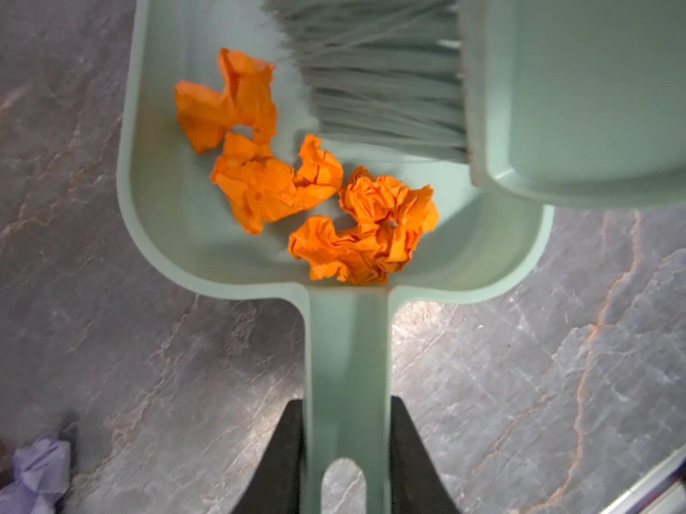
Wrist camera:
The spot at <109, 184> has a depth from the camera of 11.0cm.
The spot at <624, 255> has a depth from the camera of 14.6cm.
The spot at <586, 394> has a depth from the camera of 15.0cm.
